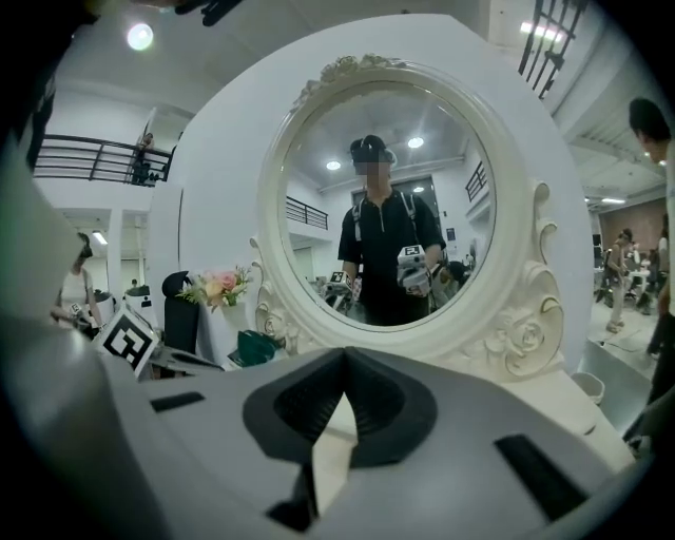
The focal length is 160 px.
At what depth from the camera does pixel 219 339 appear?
62.2 cm

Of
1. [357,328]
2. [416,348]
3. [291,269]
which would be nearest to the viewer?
[416,348]

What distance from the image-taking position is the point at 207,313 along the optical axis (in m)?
0.668

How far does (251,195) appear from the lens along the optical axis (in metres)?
0.411

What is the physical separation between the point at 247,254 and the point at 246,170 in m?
0.284

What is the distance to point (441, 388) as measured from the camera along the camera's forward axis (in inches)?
1.96

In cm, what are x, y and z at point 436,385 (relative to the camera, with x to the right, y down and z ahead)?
(4.1, 5.0, 5.3)

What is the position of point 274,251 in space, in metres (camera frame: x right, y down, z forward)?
(-0.154, -0.041, 0.356)

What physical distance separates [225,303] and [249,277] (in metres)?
0.115

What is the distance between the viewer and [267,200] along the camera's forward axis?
366 mm

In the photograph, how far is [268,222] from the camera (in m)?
0.365

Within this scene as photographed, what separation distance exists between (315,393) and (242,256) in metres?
0.482

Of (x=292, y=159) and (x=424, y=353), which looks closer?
(x=424, y=353)

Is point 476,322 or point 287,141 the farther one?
point 287,141

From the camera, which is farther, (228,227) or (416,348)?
(228,227)

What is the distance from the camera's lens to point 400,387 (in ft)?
0.182

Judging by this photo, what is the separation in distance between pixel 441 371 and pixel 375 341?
0.211m

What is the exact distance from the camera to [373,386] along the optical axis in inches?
2.83

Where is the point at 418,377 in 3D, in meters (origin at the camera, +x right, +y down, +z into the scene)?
(0.036, 0.051, 0.062)

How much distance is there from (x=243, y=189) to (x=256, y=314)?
395 millimetres

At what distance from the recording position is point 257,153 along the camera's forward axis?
39.9 centimetres

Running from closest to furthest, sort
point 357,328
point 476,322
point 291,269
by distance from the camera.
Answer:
point 476,322, point 357,328, point 291,269

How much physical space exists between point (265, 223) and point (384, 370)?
0.397 meters
